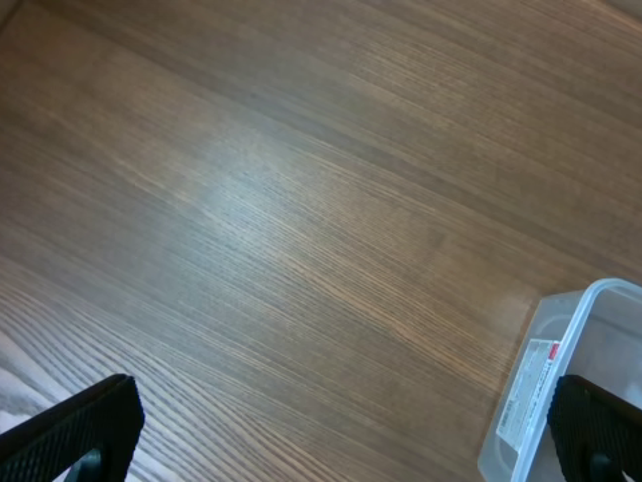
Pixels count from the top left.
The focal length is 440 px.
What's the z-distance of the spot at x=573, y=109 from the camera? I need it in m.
0.394 m
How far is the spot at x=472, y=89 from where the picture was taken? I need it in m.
0.404 m
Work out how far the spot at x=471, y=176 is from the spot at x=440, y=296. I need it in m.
0.115 m
